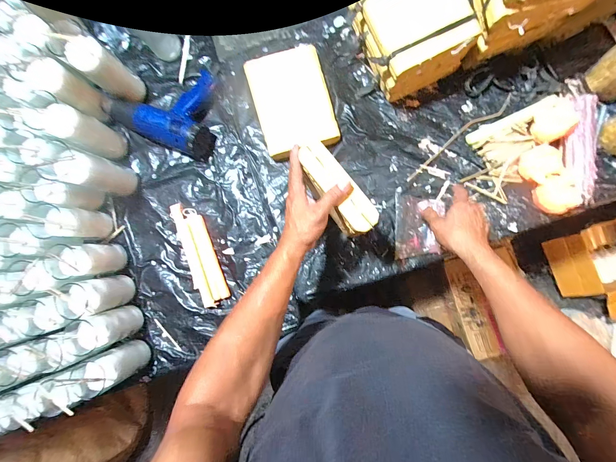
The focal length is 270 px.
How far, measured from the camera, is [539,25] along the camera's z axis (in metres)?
0.47

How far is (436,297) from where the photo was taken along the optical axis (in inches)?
41.23

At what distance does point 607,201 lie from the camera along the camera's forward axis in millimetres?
565

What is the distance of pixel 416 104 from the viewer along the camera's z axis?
60.4 cm

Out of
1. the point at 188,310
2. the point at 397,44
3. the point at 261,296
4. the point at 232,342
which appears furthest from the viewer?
the point at 188,310

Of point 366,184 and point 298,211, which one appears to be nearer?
point 298,211

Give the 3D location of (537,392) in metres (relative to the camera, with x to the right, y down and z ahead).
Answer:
(0.285, 0.201, 0.337)

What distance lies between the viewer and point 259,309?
356 millimetres

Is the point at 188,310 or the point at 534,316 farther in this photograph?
the point at 188,310

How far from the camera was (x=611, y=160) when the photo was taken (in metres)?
0.56

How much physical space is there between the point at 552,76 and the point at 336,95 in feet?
1.48

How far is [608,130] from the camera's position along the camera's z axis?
548 millimetres

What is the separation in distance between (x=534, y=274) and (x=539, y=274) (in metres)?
0.02

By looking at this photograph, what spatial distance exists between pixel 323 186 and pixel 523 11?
434 millimetres

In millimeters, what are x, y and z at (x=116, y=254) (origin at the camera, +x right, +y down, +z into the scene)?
(-419, 52, 593)

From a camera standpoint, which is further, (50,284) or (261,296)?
(50,284)

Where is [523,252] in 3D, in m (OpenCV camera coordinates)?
(0.973, 0.097, 1.225)

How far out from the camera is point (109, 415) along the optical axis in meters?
1.05

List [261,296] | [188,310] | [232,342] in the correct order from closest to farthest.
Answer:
[232,342] → [261,296] → [188,310]

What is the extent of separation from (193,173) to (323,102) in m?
0.33

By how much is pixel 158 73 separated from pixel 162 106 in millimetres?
81

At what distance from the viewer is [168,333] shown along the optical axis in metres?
0.60

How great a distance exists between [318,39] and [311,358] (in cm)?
65.9
